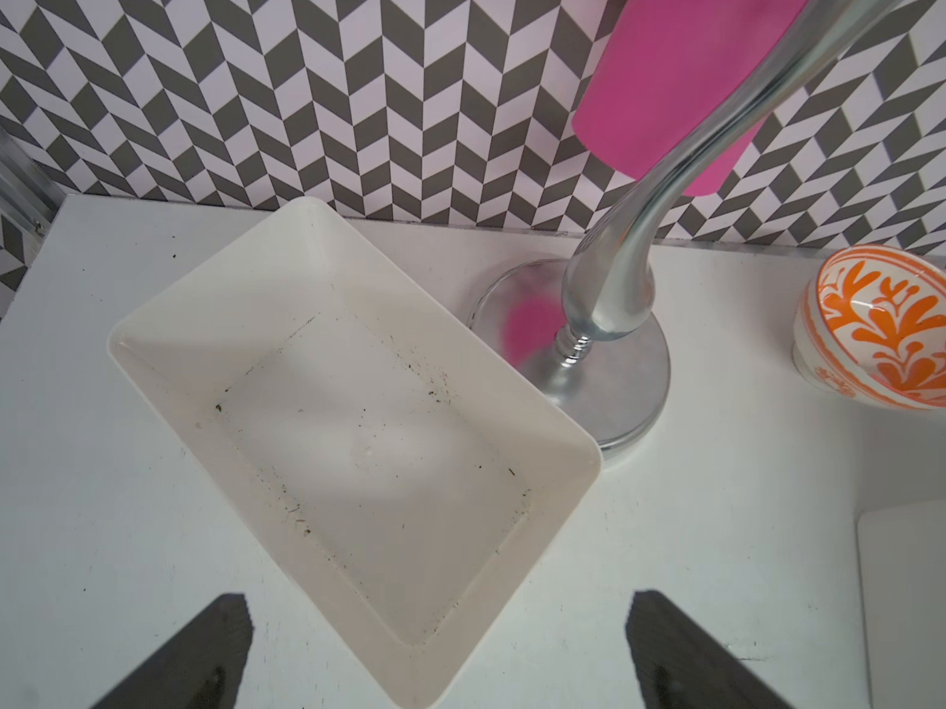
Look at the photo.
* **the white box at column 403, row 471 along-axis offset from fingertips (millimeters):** 157
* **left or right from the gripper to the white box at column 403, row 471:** left
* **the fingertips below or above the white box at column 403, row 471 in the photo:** below
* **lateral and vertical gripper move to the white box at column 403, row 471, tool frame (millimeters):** 12 left, 93 down
